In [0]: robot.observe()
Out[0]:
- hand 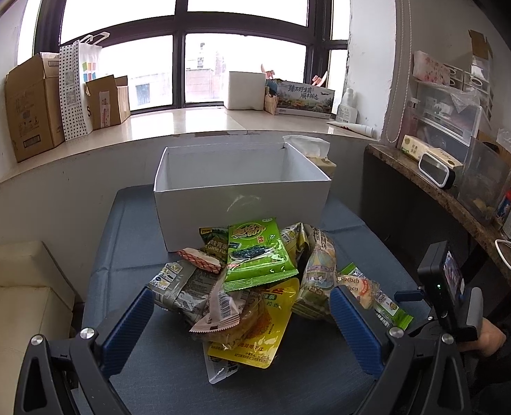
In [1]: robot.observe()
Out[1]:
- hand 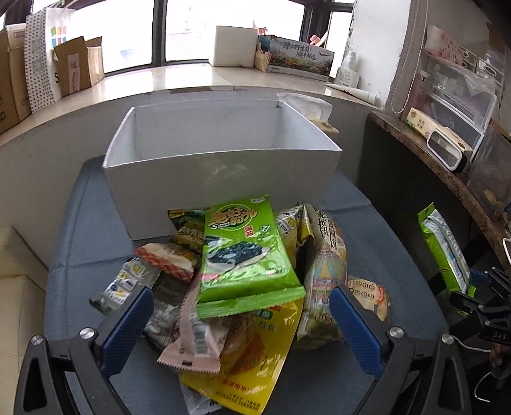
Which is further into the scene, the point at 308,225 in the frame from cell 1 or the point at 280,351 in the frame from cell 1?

point at 308,225 in the frame from cell 1

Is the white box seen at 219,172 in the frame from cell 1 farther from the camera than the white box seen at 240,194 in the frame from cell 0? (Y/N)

N

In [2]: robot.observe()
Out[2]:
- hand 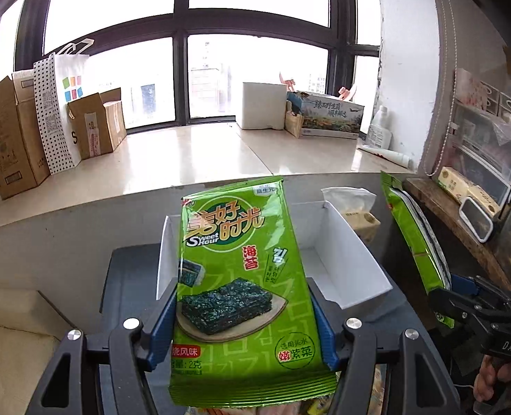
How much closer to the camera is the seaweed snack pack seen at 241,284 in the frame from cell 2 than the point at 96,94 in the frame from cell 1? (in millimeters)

283

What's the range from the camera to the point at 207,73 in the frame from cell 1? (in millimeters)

548

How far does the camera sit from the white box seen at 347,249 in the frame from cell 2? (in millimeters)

327

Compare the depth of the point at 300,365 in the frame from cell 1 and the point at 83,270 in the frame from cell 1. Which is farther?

point at 83,270 in the frame from cell 1

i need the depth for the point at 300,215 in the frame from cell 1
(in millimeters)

227

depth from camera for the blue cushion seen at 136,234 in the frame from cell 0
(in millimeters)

364

